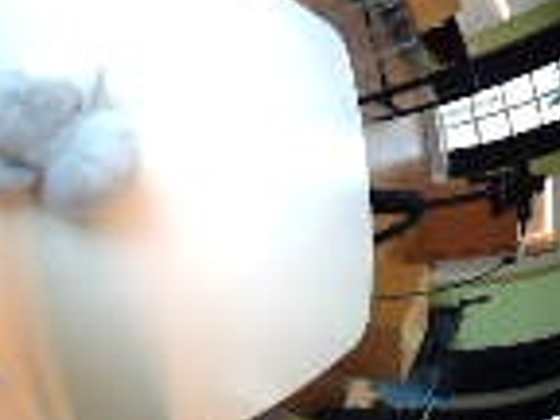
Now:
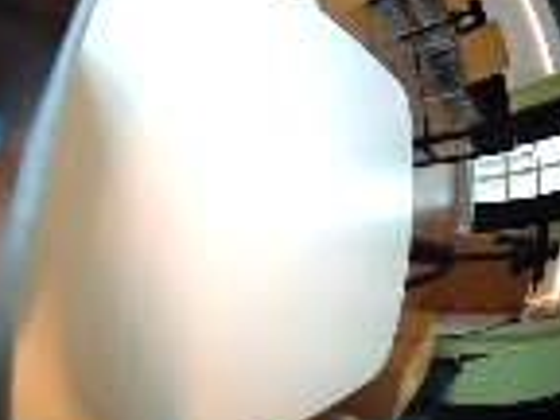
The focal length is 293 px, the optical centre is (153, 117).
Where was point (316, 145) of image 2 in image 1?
[221, 91]
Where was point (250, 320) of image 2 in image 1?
[157, 300]
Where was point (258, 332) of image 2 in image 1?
[172, 313]
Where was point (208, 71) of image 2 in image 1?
[65, 20]
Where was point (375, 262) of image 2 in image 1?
[326, 219]
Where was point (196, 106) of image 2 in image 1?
[49, 57]
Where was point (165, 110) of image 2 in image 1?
[10, 65]
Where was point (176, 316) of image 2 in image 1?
[51, 298]
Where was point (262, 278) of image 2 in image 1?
[163, 248]
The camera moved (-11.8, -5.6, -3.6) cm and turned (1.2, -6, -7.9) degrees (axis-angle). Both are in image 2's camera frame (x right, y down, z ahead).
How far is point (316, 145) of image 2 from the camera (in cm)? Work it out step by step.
Same point in image 1: (221, 91)
Lens distortion: too large to triangulate
Depth ≈ 42.6 cm
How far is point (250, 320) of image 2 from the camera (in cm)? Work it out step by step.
Same point in image 1: (157, 300)
Lens distortion: too large to triangulate
Depth ≈ 31.6 cm
